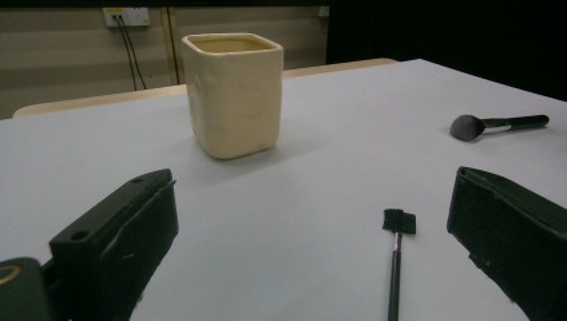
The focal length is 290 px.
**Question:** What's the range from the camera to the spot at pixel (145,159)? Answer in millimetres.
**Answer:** 298 millimetres.

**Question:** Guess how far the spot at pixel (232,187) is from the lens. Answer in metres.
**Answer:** 0.269 metres.

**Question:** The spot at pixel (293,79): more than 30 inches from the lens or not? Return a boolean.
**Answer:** False

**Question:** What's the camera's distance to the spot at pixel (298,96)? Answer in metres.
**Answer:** 0.462 metres.

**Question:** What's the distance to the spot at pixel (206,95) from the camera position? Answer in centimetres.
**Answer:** 25.8 centimetres.

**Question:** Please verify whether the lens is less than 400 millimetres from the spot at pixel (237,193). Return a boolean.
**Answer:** True

